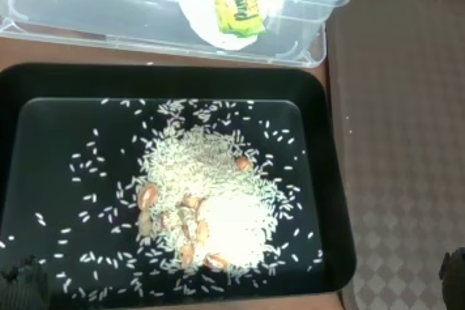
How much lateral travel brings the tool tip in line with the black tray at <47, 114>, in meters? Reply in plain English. I need to move sideways to line up with the black tray at <47, 114>, and the move is 0.165 meters to the left.
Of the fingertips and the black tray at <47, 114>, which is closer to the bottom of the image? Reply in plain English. The fingertips are closer to the bottom edge than the black tray at <47, 114>.
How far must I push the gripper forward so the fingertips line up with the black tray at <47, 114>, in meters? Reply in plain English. Moving straight along its axis, the tool tip reaches the level of the black tray at <47, 114> after 0.256 meters.
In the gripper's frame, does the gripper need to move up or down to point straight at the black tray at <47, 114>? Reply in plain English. For pointing at the black tray at <47, 114>, the required vertical shift in gripper coordinates is down.
